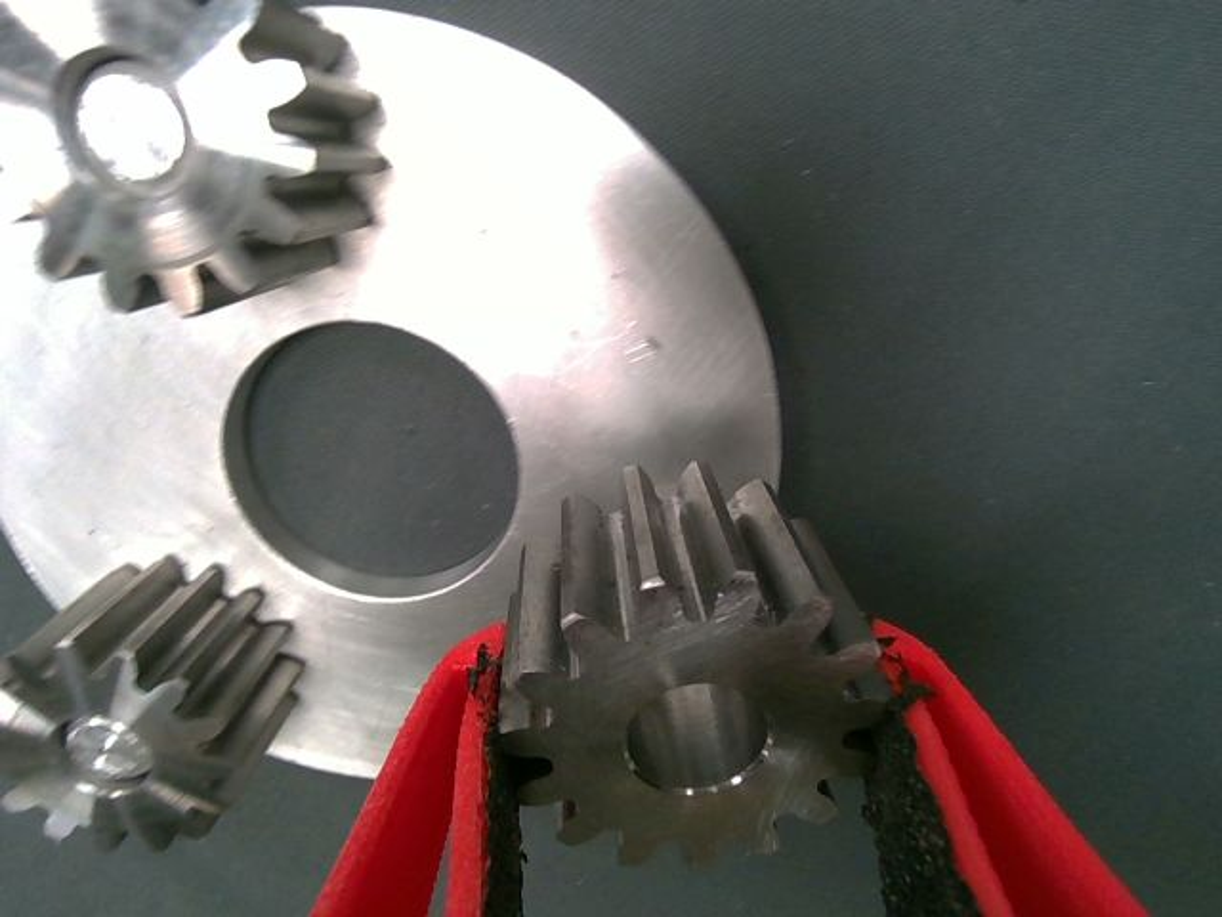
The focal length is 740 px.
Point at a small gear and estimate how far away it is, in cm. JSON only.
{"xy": [694, 677], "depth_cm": 7.5}
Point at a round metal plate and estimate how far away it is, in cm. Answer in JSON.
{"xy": [541, 247], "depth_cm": 11.5}
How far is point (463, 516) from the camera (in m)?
0.138
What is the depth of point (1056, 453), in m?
0.134
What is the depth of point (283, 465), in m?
0.135
